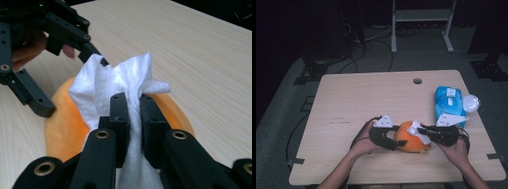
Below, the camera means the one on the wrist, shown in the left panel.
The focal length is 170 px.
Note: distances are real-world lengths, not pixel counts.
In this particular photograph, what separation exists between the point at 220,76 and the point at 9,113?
0.341m

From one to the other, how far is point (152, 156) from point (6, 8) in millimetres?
169

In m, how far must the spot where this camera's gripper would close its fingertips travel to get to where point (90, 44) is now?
0.100

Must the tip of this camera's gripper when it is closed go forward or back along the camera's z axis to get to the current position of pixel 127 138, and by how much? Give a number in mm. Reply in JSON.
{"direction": "back", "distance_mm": 35}

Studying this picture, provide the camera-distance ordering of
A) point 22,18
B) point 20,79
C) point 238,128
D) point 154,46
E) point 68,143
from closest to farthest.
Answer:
point 68,143 < point 20,79 < point 22,18 < point 238,128 < point 154,46

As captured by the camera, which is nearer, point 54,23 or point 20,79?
point 20,79

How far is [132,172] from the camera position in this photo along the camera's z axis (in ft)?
0.242

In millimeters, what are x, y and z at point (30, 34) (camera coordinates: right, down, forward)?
(-102, -64, 174)

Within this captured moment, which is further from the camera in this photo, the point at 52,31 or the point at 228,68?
the point at 228,68

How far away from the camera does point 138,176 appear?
0.074 meters

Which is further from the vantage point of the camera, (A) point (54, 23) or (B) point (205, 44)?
(B) point (205, 44)

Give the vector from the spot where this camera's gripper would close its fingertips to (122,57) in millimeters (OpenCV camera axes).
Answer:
(-8, -78, 222)

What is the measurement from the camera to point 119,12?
49.5 centimetres

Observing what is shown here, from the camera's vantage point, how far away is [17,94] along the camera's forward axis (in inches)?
5.13

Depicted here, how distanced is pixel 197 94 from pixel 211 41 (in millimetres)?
182

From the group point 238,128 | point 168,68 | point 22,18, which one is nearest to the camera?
point 22,18

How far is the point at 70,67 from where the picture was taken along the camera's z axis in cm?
31.1

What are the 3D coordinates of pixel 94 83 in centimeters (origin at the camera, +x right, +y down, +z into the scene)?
(-1.8, -0.6, 9.5)

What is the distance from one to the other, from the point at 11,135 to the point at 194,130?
23.5 centimetres

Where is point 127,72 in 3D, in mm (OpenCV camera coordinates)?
(1, -14, 110)

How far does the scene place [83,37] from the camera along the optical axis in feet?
0.577

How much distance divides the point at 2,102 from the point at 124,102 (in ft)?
0.788

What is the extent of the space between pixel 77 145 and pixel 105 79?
43 millimetres

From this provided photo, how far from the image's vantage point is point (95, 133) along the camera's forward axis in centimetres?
6.7

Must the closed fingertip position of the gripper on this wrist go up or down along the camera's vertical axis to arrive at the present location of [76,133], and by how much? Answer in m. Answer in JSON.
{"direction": "down", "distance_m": 0.018}

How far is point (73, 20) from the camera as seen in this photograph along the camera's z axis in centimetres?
18.9

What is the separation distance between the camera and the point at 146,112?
82 mm
